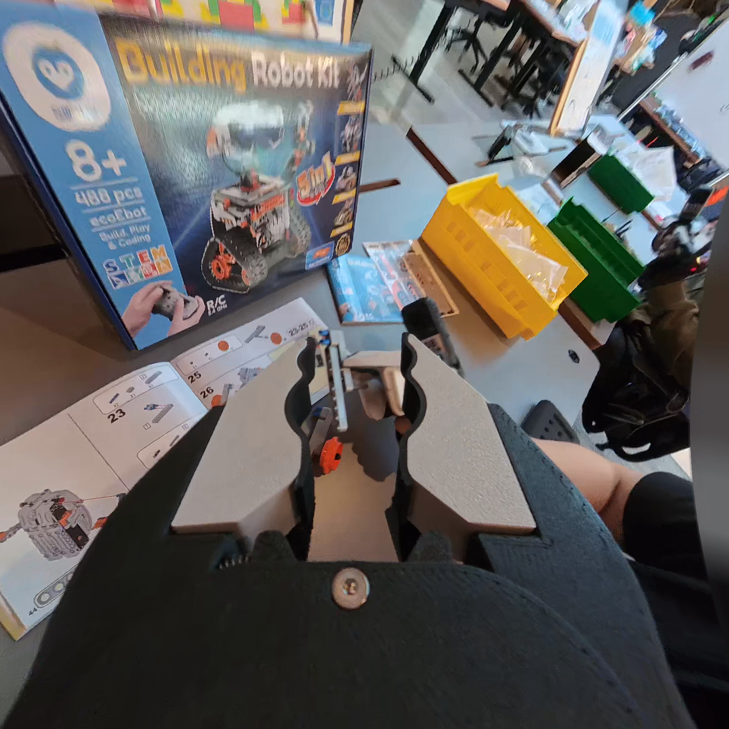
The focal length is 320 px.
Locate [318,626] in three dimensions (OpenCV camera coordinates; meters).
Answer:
(-0.007, 0.038, 0.046)

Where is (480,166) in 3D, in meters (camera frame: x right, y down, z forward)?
(0.331, -0.563, 0.914)

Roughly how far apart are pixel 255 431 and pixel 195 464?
0.051ft

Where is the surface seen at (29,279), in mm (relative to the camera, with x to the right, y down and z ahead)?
(-317, -80, 296)

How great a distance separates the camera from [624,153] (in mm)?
1387

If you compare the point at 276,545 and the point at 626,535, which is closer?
the point at 276,545

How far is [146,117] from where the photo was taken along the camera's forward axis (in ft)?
0.69

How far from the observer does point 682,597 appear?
31.2cm

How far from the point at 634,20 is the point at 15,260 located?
764.7 cm

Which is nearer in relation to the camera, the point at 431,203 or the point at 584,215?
the point at 431,203

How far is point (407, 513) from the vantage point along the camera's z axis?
0.08 m

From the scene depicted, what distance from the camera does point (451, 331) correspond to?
53.8cm

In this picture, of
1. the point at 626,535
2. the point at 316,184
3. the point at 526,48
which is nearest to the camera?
the point at 316,184

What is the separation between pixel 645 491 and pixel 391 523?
32.0 cm

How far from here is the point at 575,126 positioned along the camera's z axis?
44.69 inches

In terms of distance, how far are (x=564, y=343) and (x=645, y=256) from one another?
0.95 meters

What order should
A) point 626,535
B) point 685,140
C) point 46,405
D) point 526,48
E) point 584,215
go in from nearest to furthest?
point 46,405 → point 626,535 → point 584,215 → point 685,140 → point 526,48

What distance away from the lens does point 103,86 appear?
7.41 inches

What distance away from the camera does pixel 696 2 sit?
13.952ft

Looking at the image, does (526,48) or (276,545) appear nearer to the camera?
(276,545)

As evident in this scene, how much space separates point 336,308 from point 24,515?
357 mm

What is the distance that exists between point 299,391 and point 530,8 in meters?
4.72

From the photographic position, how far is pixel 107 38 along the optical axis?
0.592ft
